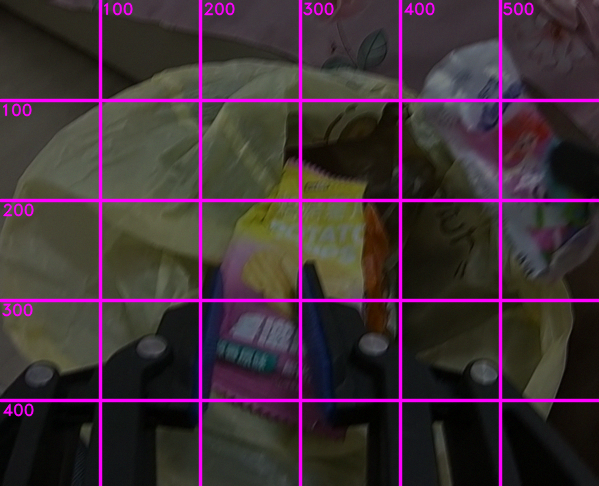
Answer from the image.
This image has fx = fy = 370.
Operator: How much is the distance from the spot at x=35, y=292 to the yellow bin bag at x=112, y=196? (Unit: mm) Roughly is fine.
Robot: 45 millimetres
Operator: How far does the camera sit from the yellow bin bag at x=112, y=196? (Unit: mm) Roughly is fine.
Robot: 117 millimetres
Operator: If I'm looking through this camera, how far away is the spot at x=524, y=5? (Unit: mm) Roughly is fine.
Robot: 334 millimetres
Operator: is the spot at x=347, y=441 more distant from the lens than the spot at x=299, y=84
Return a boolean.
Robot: false
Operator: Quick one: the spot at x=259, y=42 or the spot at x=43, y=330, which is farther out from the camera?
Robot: the spot at x=259, y=42
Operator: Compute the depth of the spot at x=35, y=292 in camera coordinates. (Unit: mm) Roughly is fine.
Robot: 104 millimetres
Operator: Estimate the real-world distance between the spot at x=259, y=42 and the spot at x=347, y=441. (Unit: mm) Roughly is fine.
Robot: 609 millimetres
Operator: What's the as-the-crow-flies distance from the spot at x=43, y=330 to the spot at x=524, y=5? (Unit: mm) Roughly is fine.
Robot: 550 millimetres
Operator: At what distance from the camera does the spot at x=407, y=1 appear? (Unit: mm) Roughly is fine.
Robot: 405 millimetres
